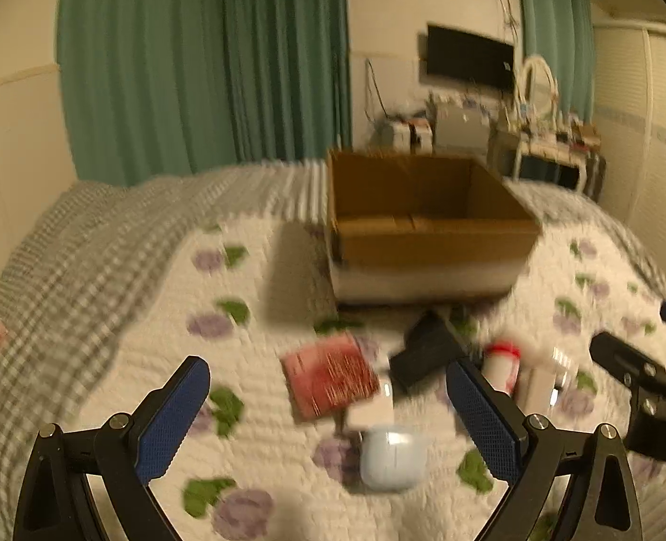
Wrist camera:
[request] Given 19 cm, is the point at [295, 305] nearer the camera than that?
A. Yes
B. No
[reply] B
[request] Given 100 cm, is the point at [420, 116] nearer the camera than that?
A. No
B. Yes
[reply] A
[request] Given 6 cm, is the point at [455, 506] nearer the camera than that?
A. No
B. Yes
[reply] A
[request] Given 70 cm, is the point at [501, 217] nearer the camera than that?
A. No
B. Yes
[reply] B
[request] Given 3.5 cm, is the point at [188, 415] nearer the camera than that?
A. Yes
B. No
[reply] B
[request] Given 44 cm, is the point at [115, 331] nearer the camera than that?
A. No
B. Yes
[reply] B
